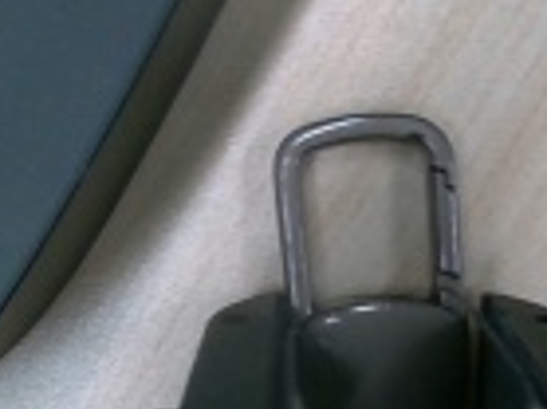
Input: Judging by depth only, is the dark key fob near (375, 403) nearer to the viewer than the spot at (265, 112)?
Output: Yep
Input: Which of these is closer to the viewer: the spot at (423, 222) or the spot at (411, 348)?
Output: The spot at (411, 348)
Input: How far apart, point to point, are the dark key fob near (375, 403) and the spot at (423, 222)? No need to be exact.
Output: ~1 inch
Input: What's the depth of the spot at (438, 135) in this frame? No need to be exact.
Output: ~4 inches
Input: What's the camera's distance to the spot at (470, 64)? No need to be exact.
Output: ~4 inches
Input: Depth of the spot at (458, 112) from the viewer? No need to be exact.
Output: ~4 inches
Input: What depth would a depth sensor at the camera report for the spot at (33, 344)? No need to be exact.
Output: ~4 inches
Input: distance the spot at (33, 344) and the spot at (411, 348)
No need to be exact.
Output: ~2 inches
